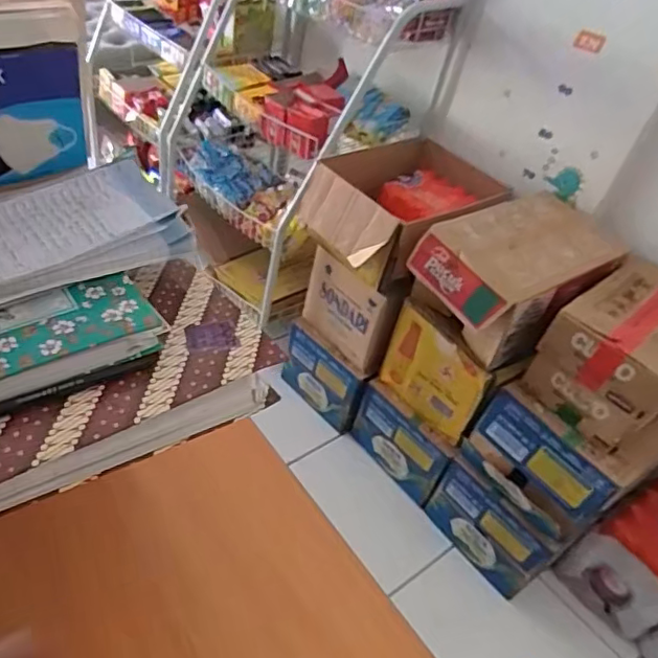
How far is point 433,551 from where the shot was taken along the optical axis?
4.775 feet

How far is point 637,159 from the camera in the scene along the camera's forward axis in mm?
1382

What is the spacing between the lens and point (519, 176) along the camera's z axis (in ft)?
4.930

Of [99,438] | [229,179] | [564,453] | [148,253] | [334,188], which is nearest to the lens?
[99,438]

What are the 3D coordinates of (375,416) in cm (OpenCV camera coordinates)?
(9.8, 22.4, 153.9)

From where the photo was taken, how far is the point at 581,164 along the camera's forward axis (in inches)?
55.91

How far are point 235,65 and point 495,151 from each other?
799mm

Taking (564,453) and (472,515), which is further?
(472,515)

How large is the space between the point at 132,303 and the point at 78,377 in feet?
0.189

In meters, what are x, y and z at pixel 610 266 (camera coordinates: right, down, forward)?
(0.563, -0.130, 1.334)

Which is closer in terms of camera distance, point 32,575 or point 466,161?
point 32,575

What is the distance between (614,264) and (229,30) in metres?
1.252

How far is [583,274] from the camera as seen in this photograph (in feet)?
4.169

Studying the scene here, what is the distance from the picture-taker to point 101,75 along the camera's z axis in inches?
81.33

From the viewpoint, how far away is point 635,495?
1424 mm

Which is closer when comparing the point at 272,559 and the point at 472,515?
the point at 272,559

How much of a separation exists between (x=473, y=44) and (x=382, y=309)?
2.310 ft

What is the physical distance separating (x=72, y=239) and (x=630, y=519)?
138.4 centimetres

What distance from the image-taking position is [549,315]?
1258 millimetres

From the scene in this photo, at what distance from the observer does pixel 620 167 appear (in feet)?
4.516

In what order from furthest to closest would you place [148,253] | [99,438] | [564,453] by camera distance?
[564,453], [148,253], [99,438]

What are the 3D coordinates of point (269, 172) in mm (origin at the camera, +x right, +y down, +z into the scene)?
(-203, -485, 1815)

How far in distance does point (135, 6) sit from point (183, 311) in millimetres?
2052
